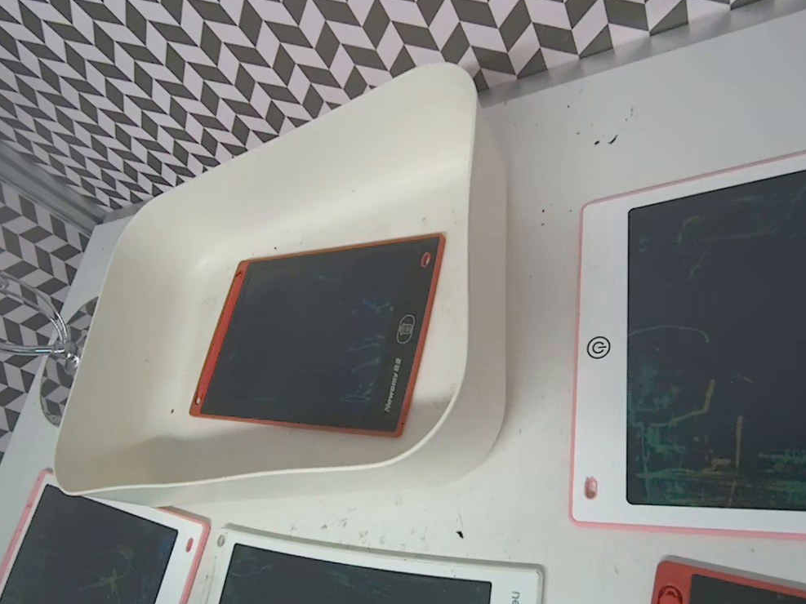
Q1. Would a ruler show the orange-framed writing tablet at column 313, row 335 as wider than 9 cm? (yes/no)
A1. Yes.

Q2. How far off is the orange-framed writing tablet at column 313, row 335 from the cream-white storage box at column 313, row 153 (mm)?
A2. Approximately 134 mm.

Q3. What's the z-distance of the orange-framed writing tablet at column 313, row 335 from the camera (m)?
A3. I'd estimate 0.434 m.

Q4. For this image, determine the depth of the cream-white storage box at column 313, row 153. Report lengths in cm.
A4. Its depth is about 43.2 cm.

